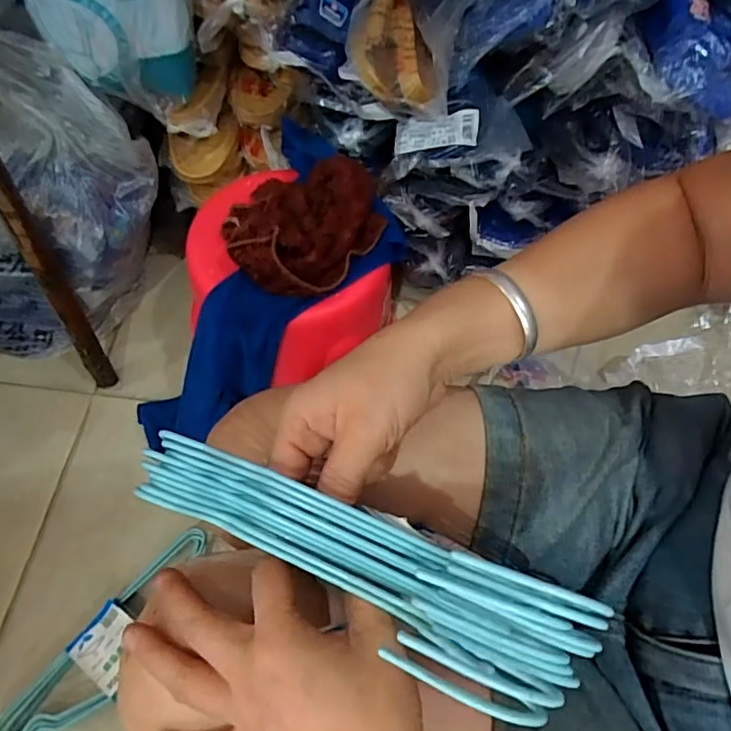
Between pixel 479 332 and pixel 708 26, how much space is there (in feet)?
2.205

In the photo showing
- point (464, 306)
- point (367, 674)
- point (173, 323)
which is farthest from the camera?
point (173, 323)

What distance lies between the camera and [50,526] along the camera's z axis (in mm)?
702

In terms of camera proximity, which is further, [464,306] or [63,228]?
[63,228]

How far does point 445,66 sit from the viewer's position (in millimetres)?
651

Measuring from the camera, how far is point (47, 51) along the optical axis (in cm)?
60.0

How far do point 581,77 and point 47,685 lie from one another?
3.141 ft

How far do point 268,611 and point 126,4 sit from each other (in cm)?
60.3

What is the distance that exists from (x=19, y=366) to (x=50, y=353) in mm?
45

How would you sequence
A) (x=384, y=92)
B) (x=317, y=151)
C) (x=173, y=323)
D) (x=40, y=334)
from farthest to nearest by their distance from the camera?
(x=173, y=323) > (x=40, y=334) > (x=317, y=151) > (x=384, y=92)

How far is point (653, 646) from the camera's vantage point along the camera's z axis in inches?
12.35

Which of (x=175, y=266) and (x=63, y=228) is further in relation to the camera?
(x=175, y=266)

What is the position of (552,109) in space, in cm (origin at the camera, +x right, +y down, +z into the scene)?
(24.2, -33.2, 71.1)

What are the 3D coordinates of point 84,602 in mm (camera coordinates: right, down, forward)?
(-345, 291, 674)

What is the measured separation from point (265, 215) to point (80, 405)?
42.6 cm

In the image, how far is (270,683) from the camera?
0.762 feet

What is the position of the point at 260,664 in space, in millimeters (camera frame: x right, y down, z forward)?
(-45, 128, 235)

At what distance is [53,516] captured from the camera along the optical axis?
2.319 ft

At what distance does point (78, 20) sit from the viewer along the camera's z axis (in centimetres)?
56.5

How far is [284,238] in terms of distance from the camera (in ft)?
1.978

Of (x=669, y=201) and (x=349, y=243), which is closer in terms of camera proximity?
(x=669, y=201)

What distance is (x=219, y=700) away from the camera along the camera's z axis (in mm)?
252

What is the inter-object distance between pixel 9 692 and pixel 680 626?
2.279ft
